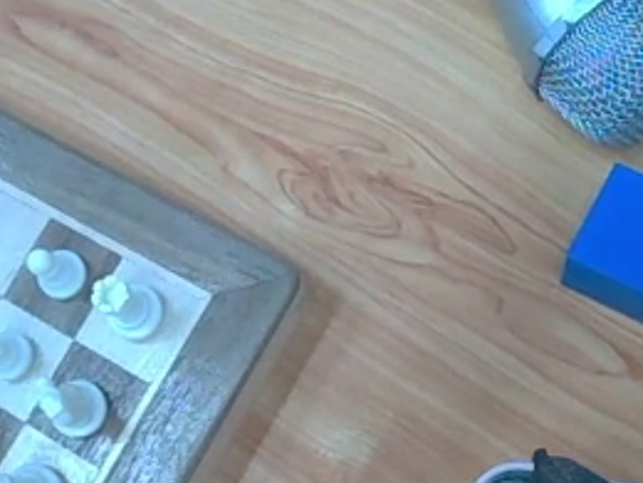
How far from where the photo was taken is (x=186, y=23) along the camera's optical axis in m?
0.391

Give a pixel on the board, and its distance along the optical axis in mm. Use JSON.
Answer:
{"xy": [199, 286], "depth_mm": 334}

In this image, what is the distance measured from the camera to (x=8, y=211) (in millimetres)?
352

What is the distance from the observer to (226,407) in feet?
1.058

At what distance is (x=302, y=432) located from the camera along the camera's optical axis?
1.116ft

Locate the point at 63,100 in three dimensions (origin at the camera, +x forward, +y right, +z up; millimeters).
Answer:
(390, -95, 51)

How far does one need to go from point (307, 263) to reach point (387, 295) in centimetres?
2.9

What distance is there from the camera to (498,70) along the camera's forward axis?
0.366 metres

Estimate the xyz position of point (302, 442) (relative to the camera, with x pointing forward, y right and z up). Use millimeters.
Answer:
(339, -6, -65)

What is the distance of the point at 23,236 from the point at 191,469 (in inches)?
3.82

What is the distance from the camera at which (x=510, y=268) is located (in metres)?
0.345

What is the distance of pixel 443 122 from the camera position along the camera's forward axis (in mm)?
364

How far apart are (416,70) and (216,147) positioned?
74 millimetres

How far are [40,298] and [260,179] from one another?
0.085 metres

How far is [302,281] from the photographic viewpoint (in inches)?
13.98
